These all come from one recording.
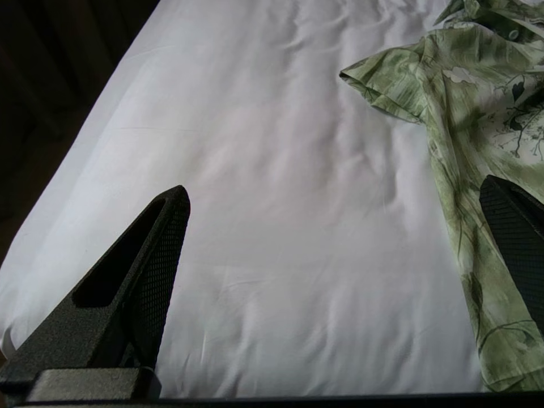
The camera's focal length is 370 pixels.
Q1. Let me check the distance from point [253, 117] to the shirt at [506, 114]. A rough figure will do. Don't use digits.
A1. Eleven inches.

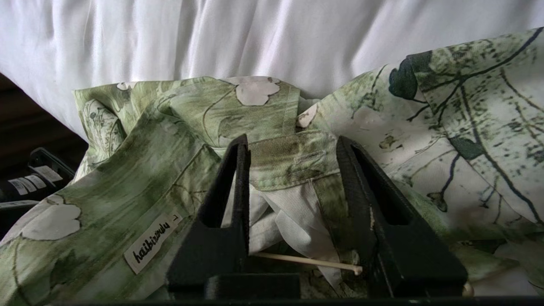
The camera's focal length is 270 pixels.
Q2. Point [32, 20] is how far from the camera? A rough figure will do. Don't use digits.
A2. Thirteen inches.

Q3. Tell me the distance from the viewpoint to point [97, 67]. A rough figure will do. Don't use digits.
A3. Twelve inches.

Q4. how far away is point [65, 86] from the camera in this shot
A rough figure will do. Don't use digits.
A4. Thirteen inches.

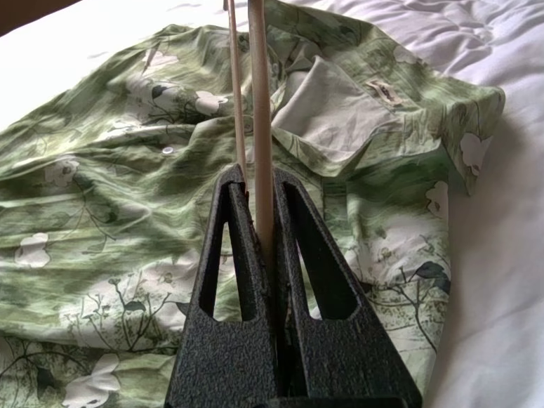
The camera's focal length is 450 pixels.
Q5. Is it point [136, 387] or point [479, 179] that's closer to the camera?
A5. Point [136, 387].

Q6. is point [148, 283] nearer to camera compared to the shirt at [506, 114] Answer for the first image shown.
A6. Yes.

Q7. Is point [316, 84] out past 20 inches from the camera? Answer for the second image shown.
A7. No.

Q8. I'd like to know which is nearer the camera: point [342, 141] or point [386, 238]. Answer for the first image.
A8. Point [386, 238].

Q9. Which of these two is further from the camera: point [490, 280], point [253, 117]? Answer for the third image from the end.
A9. Point [253, 117].

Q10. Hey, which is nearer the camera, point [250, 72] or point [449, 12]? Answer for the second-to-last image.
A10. Point [449, 12].

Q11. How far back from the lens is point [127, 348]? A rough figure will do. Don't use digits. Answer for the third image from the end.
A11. Three inches.

